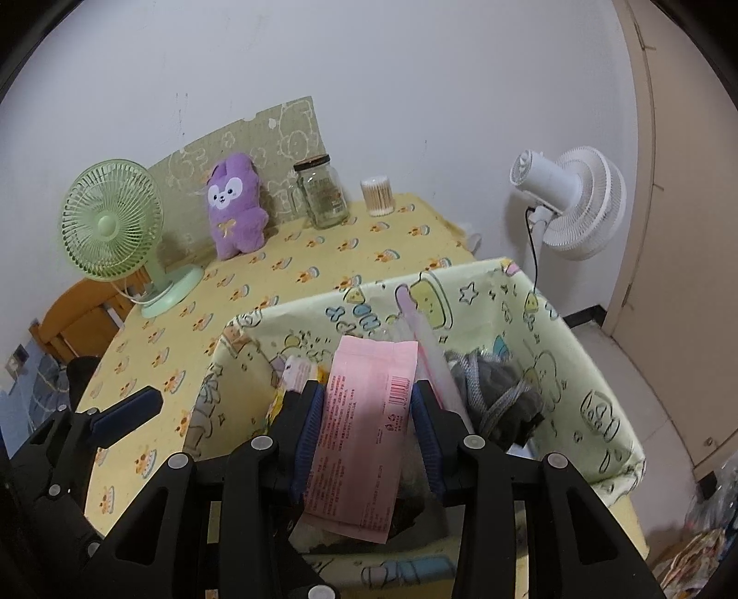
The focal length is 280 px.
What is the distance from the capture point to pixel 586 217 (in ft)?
1.389

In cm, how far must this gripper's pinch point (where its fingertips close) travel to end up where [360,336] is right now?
6.1

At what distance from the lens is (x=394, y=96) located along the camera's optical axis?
0.474m

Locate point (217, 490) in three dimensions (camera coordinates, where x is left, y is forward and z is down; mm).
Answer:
(43, 62, 49)

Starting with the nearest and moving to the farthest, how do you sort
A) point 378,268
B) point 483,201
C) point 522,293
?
point 522,293 → point 378,268 → point 483,201

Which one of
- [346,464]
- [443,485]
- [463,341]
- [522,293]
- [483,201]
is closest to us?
[443,485]

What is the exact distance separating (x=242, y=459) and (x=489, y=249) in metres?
0.814

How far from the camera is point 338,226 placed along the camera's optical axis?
524 millimetres

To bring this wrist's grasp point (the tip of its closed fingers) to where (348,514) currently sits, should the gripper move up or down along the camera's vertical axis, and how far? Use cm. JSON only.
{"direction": "down", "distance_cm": 4.1}

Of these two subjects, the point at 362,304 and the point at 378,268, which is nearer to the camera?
the point at 362,304

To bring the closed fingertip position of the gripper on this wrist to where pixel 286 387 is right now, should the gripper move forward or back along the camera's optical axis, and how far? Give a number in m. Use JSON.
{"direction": "forward", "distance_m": 0.021}

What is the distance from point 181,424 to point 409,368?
0.260 meters

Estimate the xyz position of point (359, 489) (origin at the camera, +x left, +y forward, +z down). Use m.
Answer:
(0.003, 0.097, 0.067)

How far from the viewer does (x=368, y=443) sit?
106 millimetres

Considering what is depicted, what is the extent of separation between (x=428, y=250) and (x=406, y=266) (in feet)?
0.165

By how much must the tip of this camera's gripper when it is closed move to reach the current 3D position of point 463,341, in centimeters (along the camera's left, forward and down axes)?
(-6.7, 6.4, -1.9)

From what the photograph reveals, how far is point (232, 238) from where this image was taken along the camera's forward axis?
0.514 meters

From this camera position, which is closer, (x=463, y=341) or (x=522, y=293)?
(x=522, y=293)

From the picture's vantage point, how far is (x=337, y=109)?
0.483 meters

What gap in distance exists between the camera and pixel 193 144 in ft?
1.525

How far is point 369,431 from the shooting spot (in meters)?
0.109

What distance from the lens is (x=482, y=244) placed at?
73.1 centimetres

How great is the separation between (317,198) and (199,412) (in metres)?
0.461

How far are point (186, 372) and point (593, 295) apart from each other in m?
1.361

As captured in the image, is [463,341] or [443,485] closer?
[443,485]

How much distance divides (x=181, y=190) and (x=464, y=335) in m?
0.687

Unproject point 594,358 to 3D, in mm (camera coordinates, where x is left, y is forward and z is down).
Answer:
(-965, 908, 175)
